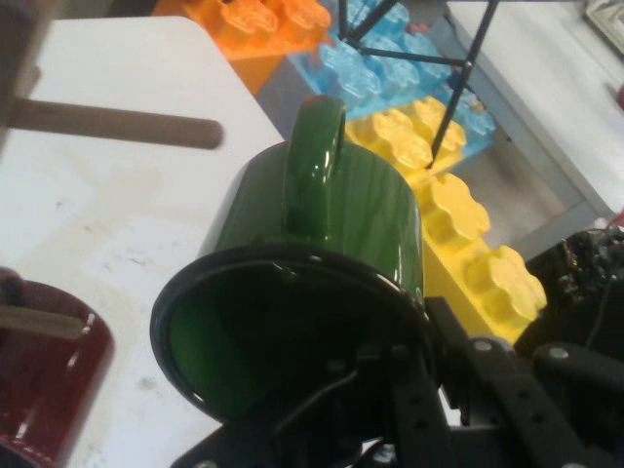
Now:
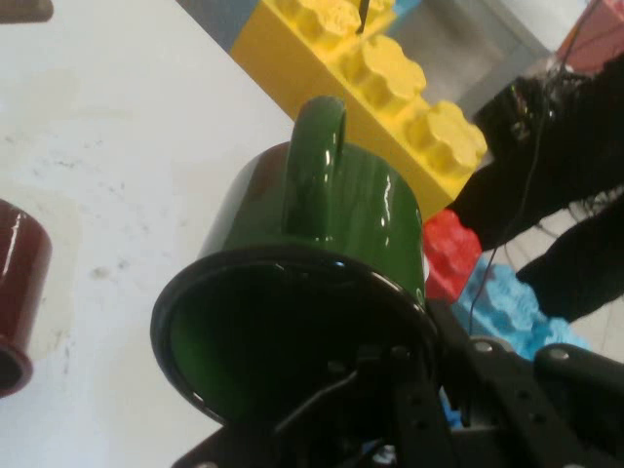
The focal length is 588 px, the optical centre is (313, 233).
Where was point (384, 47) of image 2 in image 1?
[452, 185]
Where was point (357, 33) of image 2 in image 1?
[427, 168]
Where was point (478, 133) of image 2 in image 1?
[537, 284]
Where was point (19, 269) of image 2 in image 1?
[82, 380]
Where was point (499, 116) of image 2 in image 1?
[546, 265]
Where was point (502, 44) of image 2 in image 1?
[565, 198]
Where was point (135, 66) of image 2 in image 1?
[220, 174]
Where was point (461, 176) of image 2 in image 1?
[517, 327]
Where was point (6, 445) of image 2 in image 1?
out of view
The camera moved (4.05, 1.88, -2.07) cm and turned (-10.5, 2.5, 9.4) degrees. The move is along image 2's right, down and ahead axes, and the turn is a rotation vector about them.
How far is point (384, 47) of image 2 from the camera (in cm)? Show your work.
In image 1: (452, 185)
Lens distortion: small
With the camera's turn undone = (452, 185) rotated by (10.5, -2.5, -9.4) degrees = (411, 54)
Shift in x = 411 − 384 = 27 px
Pixels from centre = 411 − 313 = 98 px
Depth = (focal length × move right − pixels from centre × move ahead) ÷ shift = (588 × 4.05 − 98 × (-2.07)) ÷ 27 = (2381.4 − (-202.86)) ÷ 27 = 2584.26 ÷ 27 = 95.7 cm
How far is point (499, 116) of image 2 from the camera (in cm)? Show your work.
In image 1: (546, 265)
Lens distortion: small
With the camera's turn undone = (546, 265) rotated by (10.5, -2.5, -9.4) degrees = (513, 121)
Shift in x = 513 − 499 = 14 px
Pixels from centre = 513 − 313 = 200 px
Depth = (focal length × move right − pixels from centre × move ahead) ÷ shift = (588 × 4.05 − 200 × (-2.07)) ÷ 14 = (2381.4 − (-414)) ÷ 14 = 2795.4 ÷ 14 = 199.7 cm
